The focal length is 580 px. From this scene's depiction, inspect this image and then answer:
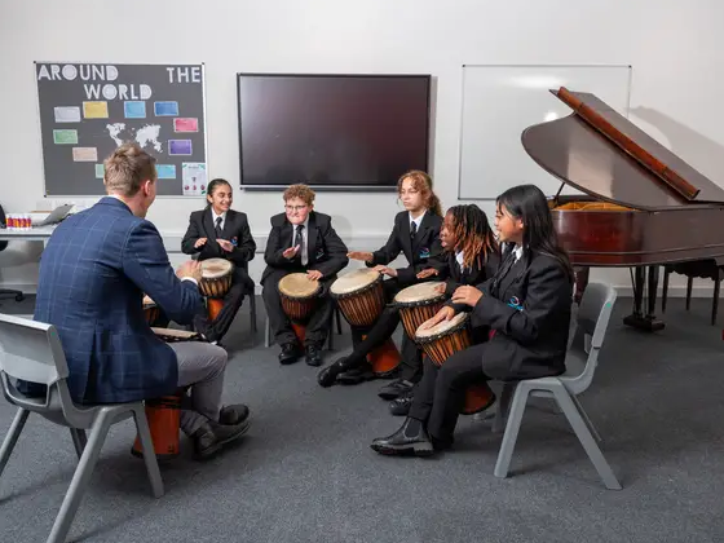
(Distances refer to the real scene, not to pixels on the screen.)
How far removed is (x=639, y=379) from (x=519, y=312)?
1.71m

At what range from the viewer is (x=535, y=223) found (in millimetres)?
2195

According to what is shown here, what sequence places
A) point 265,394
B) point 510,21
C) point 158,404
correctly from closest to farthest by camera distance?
point 158,404 < point 265,394 < point 510,21

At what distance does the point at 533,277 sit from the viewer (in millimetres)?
2161

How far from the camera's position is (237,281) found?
404 centimetres

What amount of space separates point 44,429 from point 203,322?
135 cm

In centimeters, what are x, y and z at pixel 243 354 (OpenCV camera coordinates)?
(-79, 56, 385)

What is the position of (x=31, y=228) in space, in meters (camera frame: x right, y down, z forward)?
(-2.64, -0.35, 4.59)

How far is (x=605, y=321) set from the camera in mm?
2147

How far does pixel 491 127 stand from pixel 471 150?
28 cm

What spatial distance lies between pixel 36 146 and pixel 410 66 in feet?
11.6

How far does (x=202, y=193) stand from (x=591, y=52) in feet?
12.5

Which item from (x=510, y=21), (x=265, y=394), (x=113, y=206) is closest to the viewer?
(x=113, y=206)

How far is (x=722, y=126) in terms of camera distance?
214 inches

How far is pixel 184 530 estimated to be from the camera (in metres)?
1.91

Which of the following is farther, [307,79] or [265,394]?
[307,79]

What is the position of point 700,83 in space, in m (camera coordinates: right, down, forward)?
(3.10, -1.72, 5.35)

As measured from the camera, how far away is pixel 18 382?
1913 millimetres

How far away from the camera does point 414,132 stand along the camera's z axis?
5334 millimetres

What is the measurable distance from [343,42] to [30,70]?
9.40ft

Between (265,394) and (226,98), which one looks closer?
(265,394)

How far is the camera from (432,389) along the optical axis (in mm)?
2415
